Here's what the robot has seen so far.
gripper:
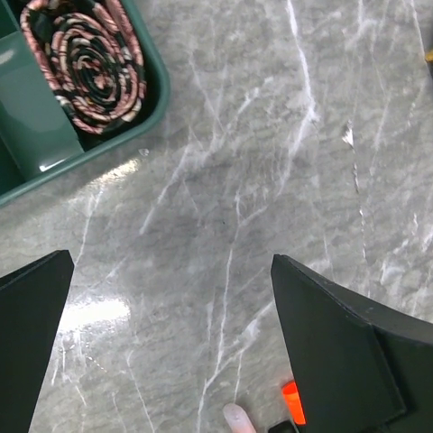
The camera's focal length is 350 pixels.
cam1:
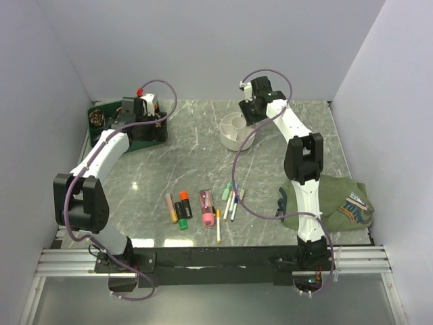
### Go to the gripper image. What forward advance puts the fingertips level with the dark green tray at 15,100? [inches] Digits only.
6.2

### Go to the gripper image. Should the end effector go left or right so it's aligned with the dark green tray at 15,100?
left

